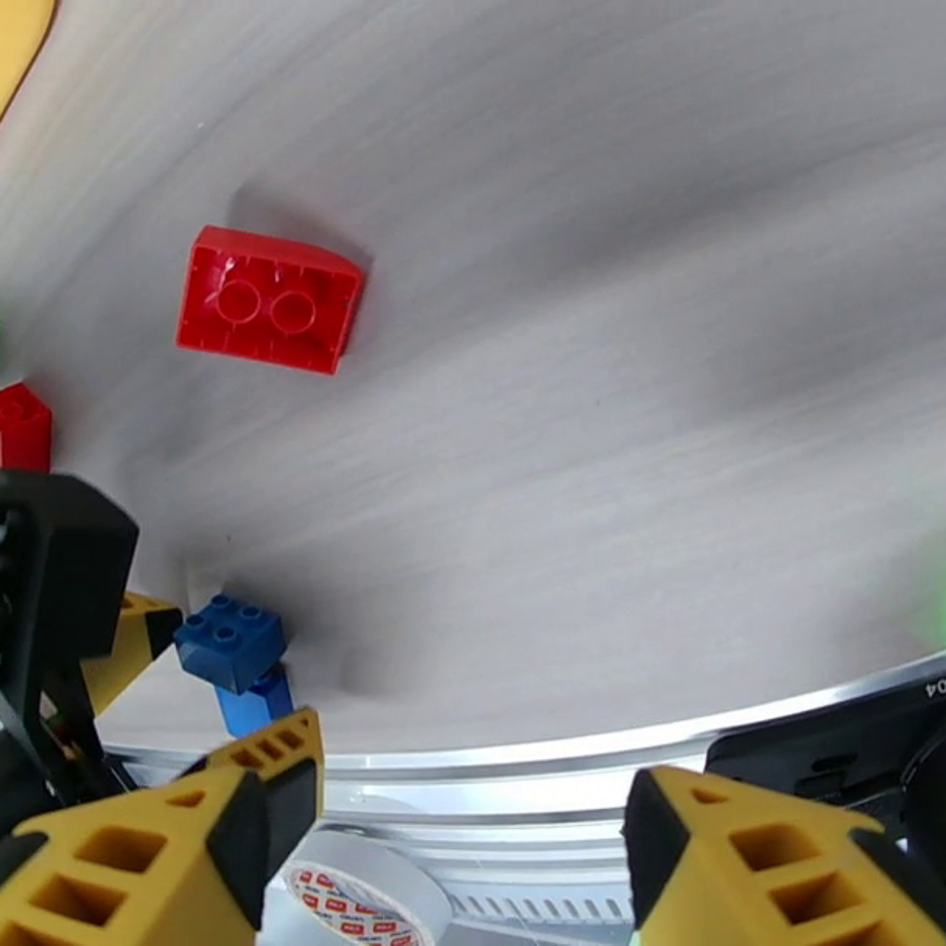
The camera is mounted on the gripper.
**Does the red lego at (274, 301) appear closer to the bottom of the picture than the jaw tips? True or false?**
False

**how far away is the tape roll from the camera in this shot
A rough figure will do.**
26 cm

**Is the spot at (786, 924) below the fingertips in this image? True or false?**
True

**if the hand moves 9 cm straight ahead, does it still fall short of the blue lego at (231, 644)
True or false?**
True

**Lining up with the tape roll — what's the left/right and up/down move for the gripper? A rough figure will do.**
3 cm to the left; 21 cm down

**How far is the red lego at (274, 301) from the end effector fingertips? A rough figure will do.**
14 cm

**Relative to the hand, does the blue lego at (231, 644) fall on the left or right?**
Left

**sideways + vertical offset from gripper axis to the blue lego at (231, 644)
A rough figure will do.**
8 cm to the left; 7 cm down

